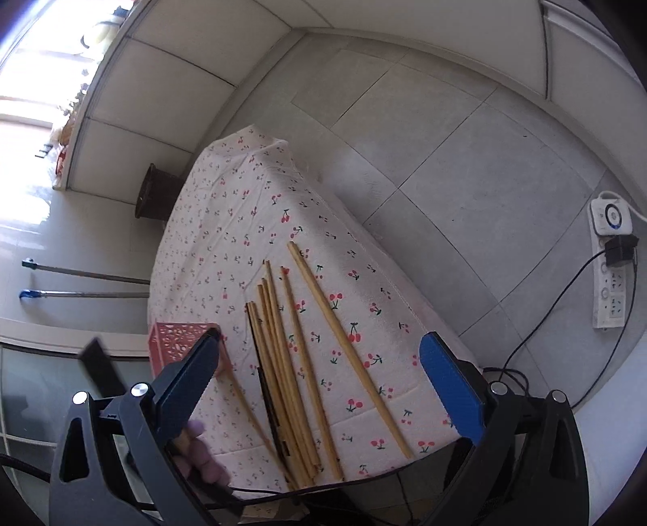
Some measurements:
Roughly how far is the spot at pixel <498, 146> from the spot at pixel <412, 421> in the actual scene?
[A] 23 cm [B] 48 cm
B
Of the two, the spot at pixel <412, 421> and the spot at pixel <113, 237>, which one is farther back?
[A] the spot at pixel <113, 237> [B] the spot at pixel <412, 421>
A
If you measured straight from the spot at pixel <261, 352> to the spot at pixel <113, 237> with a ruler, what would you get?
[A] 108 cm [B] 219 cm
A
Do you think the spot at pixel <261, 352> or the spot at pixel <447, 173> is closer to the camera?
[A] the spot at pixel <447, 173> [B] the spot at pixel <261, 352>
B
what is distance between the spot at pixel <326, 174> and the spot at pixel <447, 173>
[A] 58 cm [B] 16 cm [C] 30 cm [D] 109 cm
C
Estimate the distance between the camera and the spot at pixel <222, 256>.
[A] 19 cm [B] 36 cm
B
